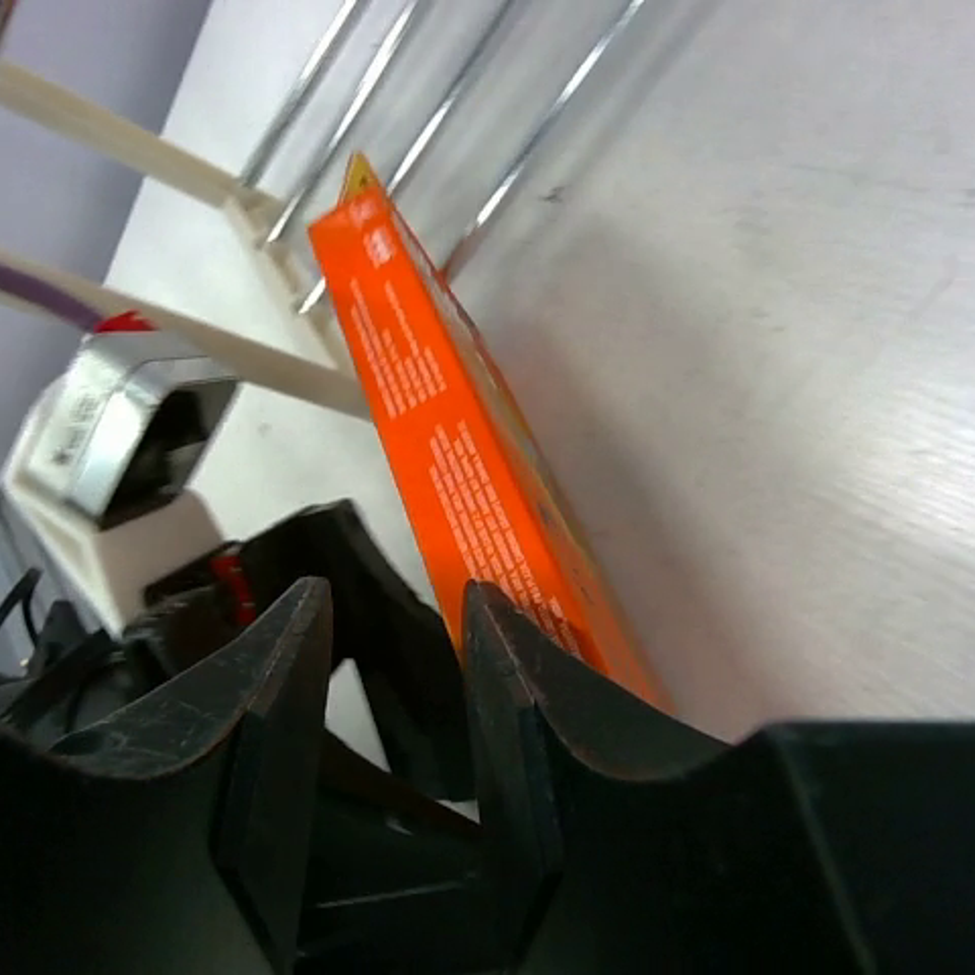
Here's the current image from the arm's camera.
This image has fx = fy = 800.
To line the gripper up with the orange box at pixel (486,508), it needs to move 0.021m right.
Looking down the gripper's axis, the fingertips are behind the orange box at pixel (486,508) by 0.021m.
